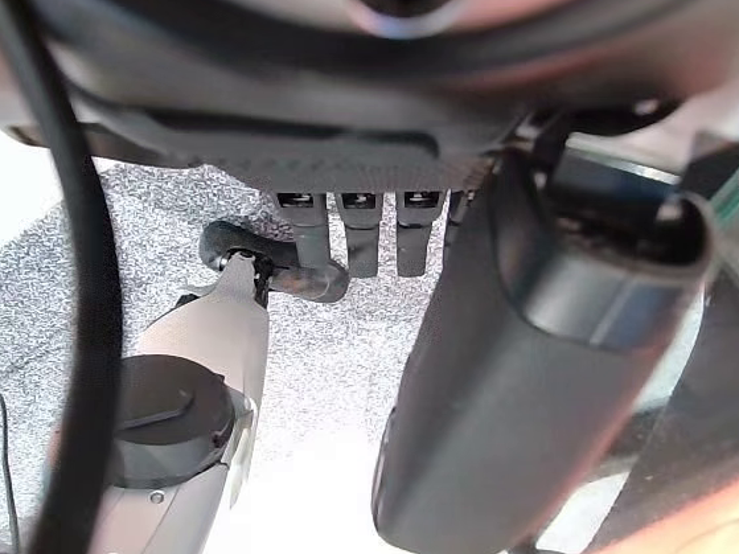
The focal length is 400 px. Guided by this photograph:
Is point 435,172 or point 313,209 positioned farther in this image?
point 313,209

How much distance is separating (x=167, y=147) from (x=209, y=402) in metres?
0.208

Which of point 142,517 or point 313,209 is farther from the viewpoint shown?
point 142,517

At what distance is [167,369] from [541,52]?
10.46 inches

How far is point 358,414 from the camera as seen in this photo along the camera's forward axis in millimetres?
717

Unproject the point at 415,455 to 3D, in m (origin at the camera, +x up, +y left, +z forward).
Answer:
(-0.027, -0.007, 0.059)

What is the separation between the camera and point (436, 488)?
5.9cm

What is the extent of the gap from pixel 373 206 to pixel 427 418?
7.8cm

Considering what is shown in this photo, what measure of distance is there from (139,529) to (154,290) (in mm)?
463

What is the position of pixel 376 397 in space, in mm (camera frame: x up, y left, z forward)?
(-214, -13, 699)

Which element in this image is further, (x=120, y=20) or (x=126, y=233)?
(x=126, y=233)

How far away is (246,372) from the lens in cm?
31.1

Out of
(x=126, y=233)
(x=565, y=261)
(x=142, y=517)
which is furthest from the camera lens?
(x=126, y=233)

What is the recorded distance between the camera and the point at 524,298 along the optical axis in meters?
0.042

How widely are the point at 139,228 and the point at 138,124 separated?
569mm

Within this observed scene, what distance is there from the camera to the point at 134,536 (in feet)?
0.616

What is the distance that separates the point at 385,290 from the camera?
0.607m

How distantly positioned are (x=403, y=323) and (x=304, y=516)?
540 mm

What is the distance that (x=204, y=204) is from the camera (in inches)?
21.75

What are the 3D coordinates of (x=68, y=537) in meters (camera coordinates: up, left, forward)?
(-0.028, 0.032, 0.042)

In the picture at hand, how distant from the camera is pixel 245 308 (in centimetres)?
38.9

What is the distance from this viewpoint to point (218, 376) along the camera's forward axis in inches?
10.08

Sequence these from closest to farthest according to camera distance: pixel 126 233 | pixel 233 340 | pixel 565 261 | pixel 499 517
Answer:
pixel 565 261, pixel 499 517, pixel 233 340, pixel 126 233
